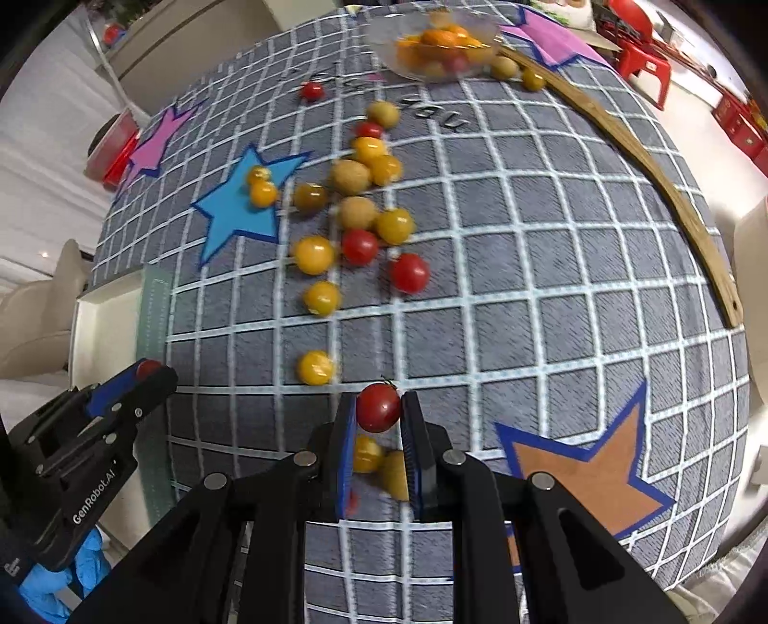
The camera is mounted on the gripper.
(1) Ignore everything else; how wide is the yellow fruit at pixel [316, 367]?
Solution: Approximately 20 millimeters
(2) What distance separates the blue star at pixel [228, 207] from the camera?
Solution: Approximately 217 millimeters
